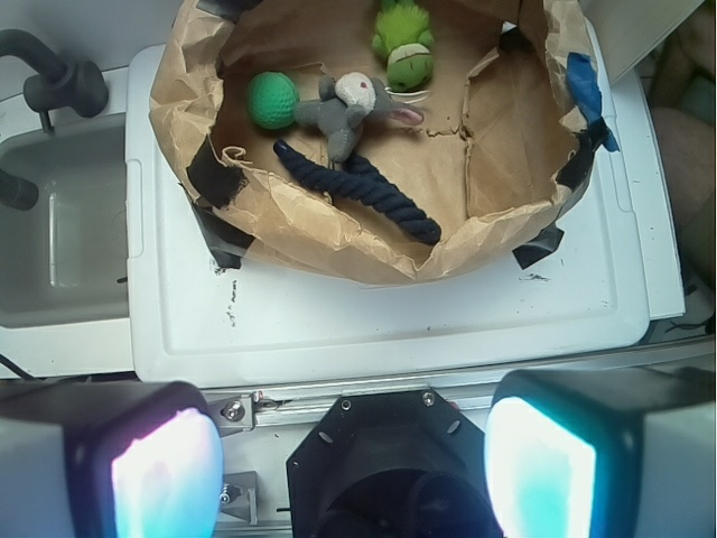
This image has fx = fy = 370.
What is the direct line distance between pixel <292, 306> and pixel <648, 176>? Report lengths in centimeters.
~32.3cm.
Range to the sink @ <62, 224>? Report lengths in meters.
~0.401m.
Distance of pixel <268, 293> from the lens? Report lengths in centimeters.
~29.6cm.
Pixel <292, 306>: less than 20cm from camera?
No.
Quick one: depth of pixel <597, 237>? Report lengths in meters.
~0.294m.
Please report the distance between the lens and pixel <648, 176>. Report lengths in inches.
~11.7in.
